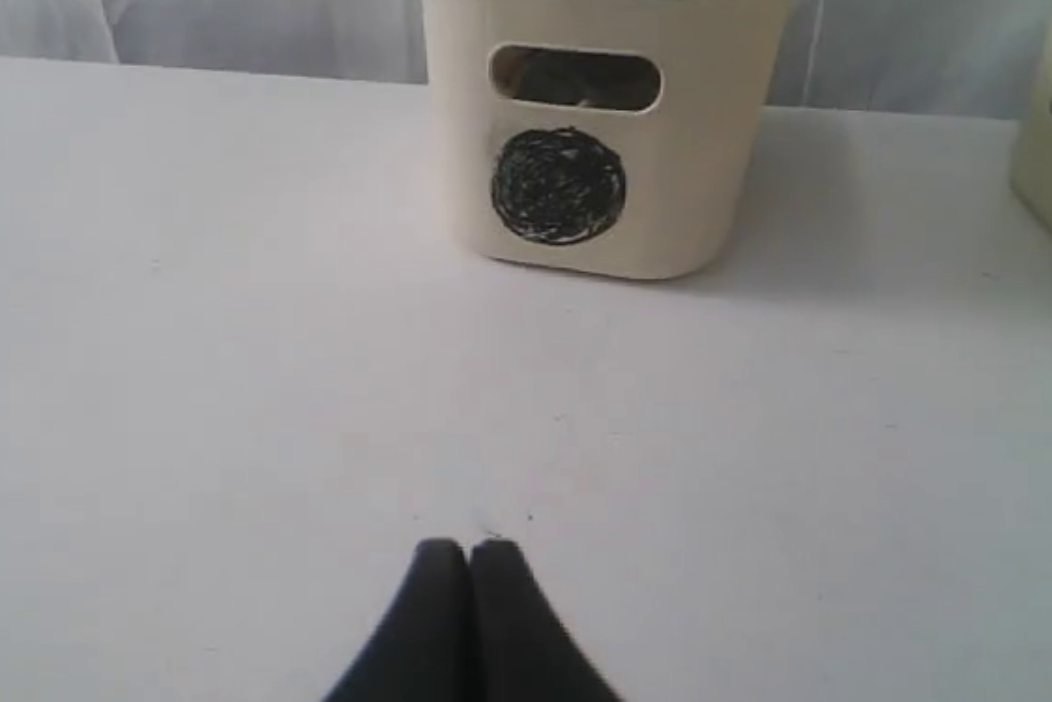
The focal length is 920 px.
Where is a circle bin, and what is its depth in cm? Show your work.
Pixel: (560, 186)
Edges: (437, 116), (759, 116)
Apparent span = 759 - 437 = 322 px
Real span ~ 15.0 cm
Distance = focal length * real span / apparent span = 920 * 15.0 / 322 = 42.9 cm
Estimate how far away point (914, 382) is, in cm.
42.5
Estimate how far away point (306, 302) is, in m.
0.481
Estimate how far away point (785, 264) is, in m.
0.518
